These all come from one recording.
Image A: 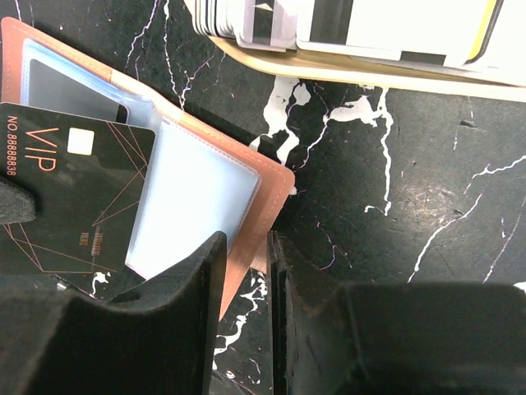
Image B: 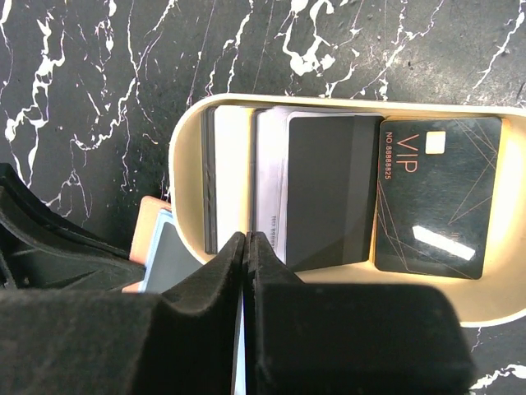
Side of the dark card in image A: left.
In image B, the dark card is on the right.
